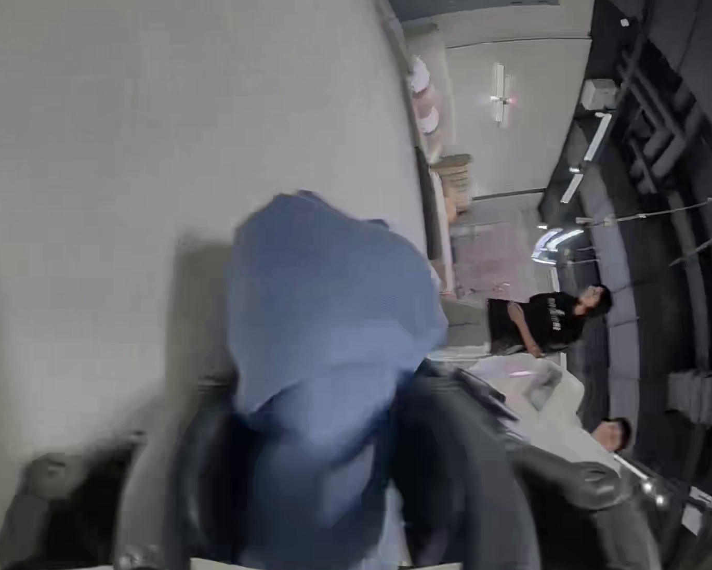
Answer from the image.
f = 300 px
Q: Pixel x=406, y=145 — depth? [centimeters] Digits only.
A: 78.6
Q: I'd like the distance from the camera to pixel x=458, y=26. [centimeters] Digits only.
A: 205.8
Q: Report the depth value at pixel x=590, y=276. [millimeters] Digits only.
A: 4018
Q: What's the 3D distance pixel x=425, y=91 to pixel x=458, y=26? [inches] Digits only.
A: 33.1
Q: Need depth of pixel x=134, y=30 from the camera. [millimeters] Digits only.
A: 57
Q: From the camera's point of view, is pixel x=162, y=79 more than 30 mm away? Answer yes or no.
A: yes
